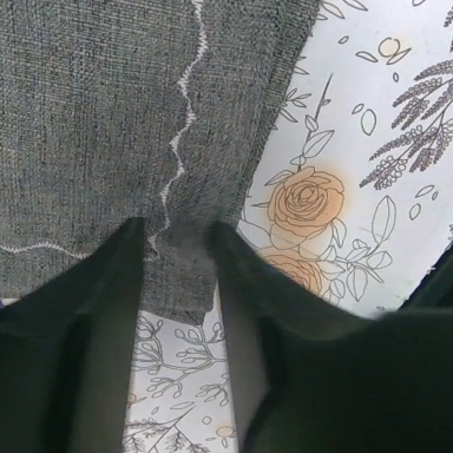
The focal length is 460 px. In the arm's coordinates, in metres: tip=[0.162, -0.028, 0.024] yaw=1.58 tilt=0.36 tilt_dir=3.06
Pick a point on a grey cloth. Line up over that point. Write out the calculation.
Grey cloth: at (7, 33)
Going straight down, the gripper lands at: (178, 213)
Gap right in the picture ≈ -0.046 m
Gap up in the picture ≈ 0.060 m
Picture right, in the arm's axes = (cos(yaw), sin(yaw)) = (cos(1.58), sin(1.58)) = (-0.009, 1.000)
Picture up, in the arm's axes = (-sin(yaw), cos(yaw)) = (-1.000, -0.009)
Move = gap right × picture right + gap up × picture up = -0.046 × (-0.009, 1.000) + 0.060 × (-1.000, -0.009) = (-0.060, -0.047) m
New position = tip + move = (0.162, -0.028) + (-0.060, -0.047) = (0.102, -0.075) m
Length of the move = √((-0.060)² + (-0.047)²) = 0.076 m
Lined up before moving (within 0.02 m)? 0.076 ≥ 0.02, so no
